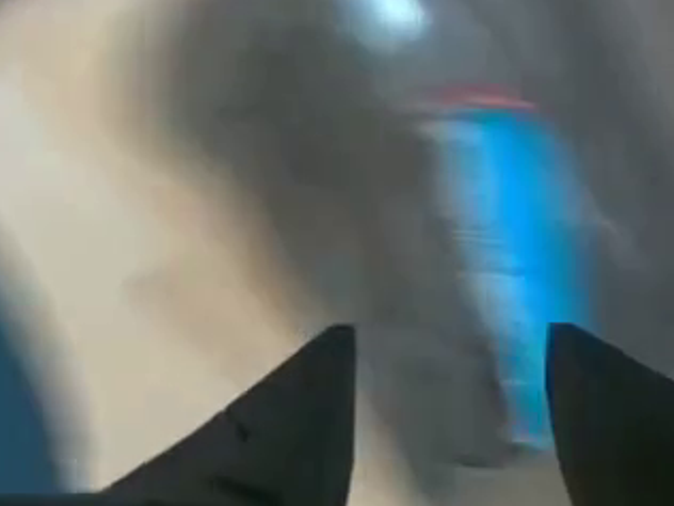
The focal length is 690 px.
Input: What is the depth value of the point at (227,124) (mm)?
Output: Approx. 221 millimeters.
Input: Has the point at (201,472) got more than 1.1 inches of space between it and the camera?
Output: Yes.
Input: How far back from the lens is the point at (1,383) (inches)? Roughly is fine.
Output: Approx. 9 inches.
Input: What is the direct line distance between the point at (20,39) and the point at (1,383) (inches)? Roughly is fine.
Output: Approx. 4 inches.
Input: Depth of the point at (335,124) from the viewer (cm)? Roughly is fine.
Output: Approx. 22 centimeters.
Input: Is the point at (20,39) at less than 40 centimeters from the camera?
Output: Yes.
